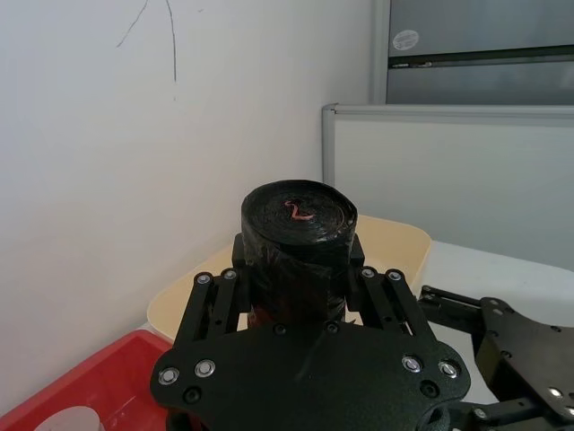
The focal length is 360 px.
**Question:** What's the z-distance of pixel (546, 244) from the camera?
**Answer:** 24.6 in

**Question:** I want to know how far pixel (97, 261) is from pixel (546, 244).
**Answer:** 28.2 in

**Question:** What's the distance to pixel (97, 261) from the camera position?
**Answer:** 15.9 in

